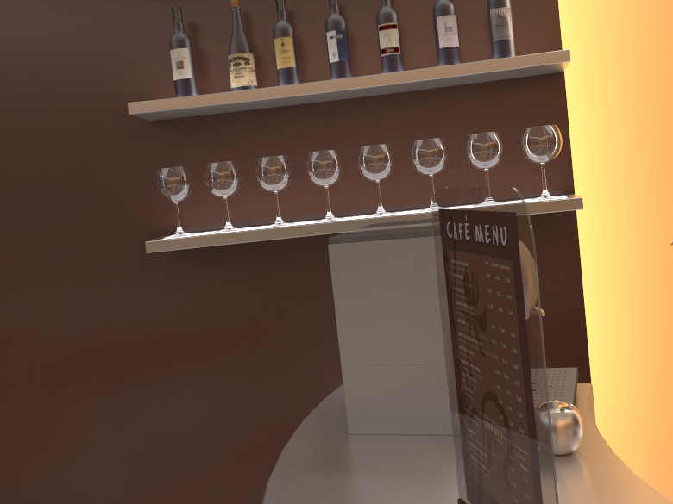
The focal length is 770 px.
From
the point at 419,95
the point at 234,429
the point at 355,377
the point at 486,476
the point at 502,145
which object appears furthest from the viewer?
the point at 234,429

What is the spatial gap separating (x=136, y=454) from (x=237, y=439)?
0.35 meters

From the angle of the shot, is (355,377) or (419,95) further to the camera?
(419,95)

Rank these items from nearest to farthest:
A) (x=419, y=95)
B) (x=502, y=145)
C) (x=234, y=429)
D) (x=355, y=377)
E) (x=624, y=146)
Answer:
(x=355, y=377), (x=502, y=145), (x=419, y=95), (x=234, y=429), (x=624, y=146)

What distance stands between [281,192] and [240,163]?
0.17 m

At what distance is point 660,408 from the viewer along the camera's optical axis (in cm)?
315

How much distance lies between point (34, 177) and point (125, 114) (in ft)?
1.20

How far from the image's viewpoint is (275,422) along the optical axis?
2637 millimetres

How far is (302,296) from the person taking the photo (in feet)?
8.49

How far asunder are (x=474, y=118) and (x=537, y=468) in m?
1.89

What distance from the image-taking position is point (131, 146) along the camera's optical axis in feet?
8.37

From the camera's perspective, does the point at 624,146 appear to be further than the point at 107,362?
Yes

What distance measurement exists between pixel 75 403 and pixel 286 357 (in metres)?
0.73

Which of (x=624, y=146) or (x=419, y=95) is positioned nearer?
(x=419, y=95)

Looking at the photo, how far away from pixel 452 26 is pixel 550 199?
60cm

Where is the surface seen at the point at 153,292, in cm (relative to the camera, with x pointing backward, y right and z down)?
(-260, -62, 14)

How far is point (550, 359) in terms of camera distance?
2495 millimetres

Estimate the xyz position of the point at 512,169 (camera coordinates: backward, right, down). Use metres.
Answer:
(-2.45, 0.57, -0.27)

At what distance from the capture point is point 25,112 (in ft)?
8.27

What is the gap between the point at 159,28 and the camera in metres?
2.52

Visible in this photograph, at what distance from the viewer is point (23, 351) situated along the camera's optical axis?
2.59 meters

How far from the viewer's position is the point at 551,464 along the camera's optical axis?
0.66 meters

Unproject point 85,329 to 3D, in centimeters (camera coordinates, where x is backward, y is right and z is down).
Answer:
(-260, -84, 26)
